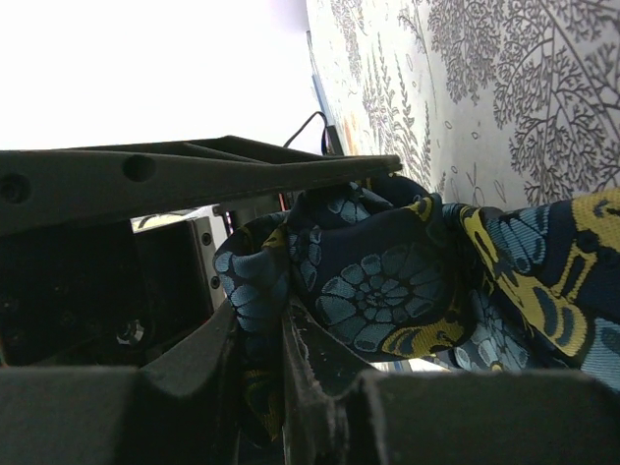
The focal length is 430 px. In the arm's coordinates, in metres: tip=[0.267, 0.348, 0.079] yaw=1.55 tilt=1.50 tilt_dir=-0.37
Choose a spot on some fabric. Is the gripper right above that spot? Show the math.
Fabric: pixel (489, 287)
Going straight down, the gripper lands at: (264, 293)
Error right in the image ≈ -0.013 m (measured parallel to the ground, though from here the point appears right of the landing spot)
Error up in the image ≈ 0.034 m
Image right, in the arm's axes = (cos(yaw), sin(yaw)) = (cos(1.55), sin(1.55)) = (0.021, 1.000)
Image up, in the arm's axes = (-sin(yaw), cos(yaw)) = (-1.000, 0.021)
Move = error right * image right + error up * image up = -0.013 * (0.021, 1.000) + 0.034 * (-1.000, 0.021) = (-0.034, -0.012) m
New position = tip + move = (0.267, 0.348) + (-0.034, -0.012) = (0.233, 0.336) m
Distance to move = sqrt((-0.034)^2 + (-0.012)^2) = 0.036 m
Lined up (within 0.02 m)? 0.036 >= 0.02, so no
